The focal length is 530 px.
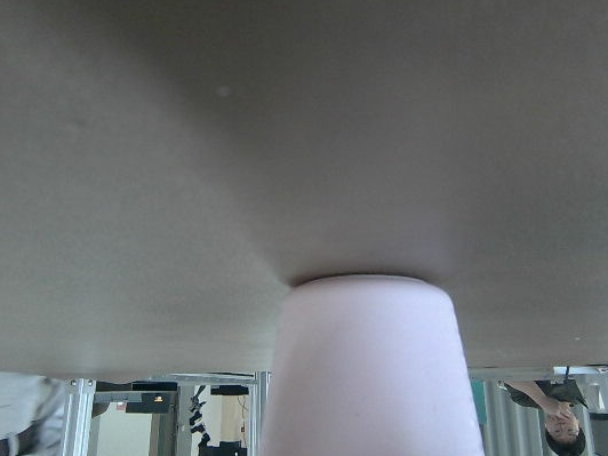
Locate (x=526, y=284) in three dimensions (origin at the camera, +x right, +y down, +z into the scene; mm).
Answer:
(76, 19, 184)

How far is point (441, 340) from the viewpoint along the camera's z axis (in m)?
0.152

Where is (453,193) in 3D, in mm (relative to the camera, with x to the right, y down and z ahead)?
(28, -7, 102)

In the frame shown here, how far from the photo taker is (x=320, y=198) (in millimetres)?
103

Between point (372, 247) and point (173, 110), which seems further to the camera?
point (372, 247)

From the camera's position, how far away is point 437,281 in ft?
0.581

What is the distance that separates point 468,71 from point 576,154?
0.110ft

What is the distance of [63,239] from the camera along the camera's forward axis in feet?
0.415

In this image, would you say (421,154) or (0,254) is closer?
(421,154)

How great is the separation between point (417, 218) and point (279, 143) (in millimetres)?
46

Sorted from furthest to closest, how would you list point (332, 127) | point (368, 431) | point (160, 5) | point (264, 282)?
point (264, 282), point (368, 431), point (332, 127), point (160, 5)

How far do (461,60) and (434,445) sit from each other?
101 mm

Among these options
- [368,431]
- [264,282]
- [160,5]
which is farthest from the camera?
[264,282]

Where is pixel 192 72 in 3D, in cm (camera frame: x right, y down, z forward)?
(-1.3, -1.9, 6.3)

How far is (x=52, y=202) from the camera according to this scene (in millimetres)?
103

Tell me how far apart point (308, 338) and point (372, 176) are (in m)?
0.070

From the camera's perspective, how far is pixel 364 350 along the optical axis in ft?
0.464

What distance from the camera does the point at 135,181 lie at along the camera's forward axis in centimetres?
9.3

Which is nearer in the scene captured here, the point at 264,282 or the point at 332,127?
the point at 332,127

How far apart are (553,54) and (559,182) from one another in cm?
4.2

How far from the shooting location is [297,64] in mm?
62

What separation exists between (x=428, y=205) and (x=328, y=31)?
5.7 cm

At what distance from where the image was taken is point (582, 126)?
0.252ft
